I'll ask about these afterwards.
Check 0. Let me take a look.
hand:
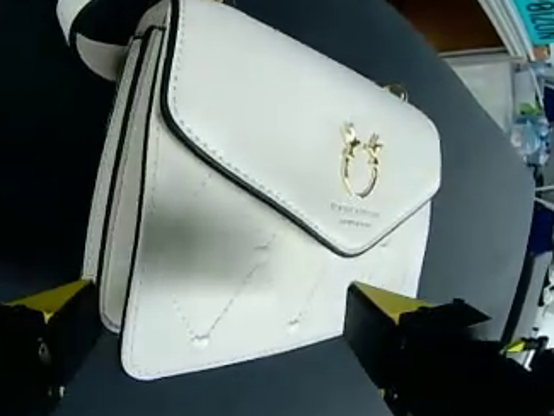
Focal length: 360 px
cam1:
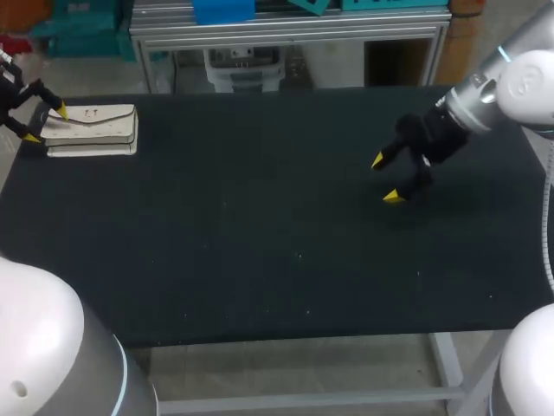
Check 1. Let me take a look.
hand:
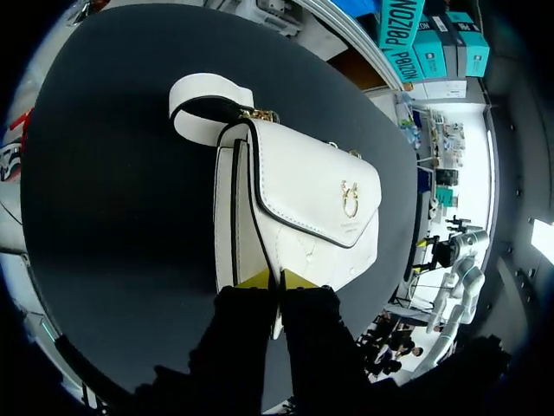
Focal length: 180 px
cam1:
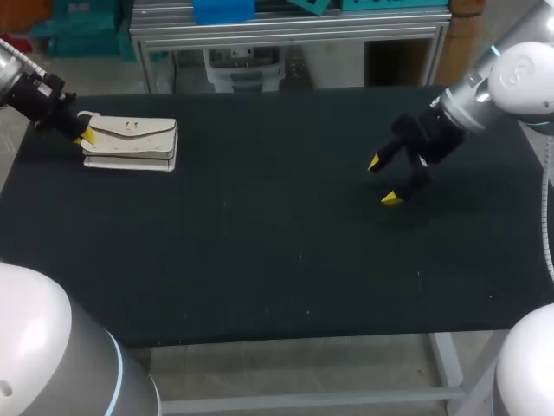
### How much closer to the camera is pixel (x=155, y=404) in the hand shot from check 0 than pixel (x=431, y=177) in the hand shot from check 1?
2.895 m

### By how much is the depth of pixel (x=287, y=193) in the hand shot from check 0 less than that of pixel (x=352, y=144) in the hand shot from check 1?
0.137 m

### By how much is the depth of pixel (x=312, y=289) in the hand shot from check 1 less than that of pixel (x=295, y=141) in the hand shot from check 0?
0.046 m

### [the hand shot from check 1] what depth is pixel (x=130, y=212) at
around 0.100 m

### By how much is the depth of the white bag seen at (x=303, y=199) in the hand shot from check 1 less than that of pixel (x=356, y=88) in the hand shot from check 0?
0.044 m

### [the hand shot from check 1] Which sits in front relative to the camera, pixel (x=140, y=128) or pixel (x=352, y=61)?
pixel (x=140, y=128)

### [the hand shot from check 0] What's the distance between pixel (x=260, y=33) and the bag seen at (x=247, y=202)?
around 0.061 m

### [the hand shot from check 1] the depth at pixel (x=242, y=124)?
around 0.101 m

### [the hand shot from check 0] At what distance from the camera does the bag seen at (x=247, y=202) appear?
around 0.122 m

